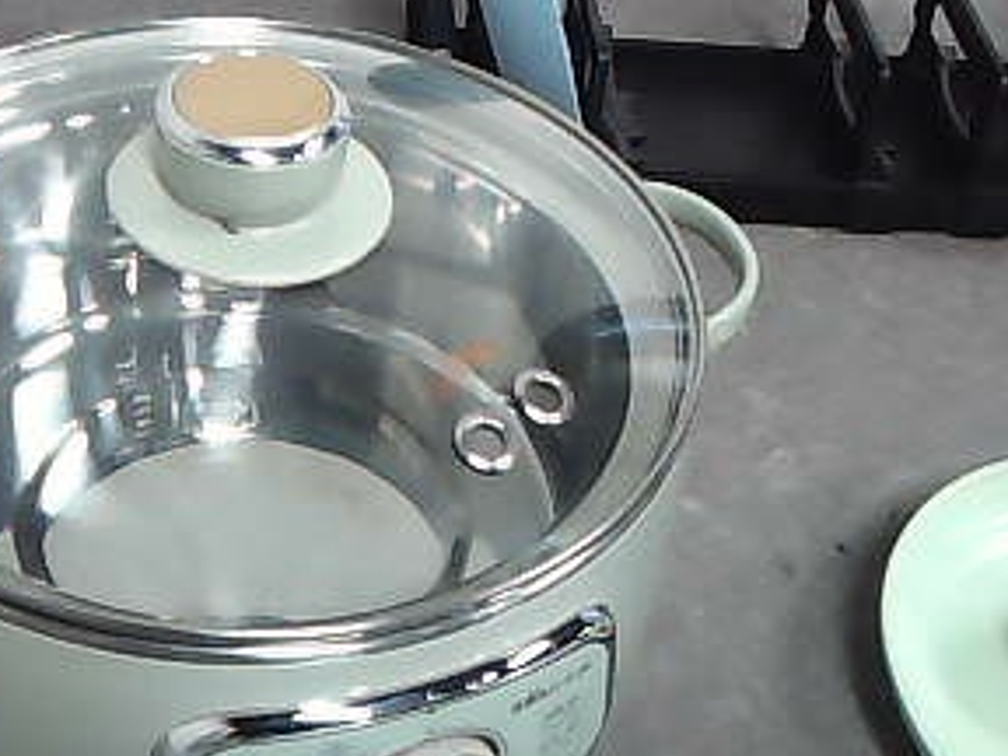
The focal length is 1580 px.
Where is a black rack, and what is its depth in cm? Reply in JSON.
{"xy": [845, 134], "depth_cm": 71.4}
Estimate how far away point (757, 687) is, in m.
0.526
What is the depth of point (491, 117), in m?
0.495
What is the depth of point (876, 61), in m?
0.671
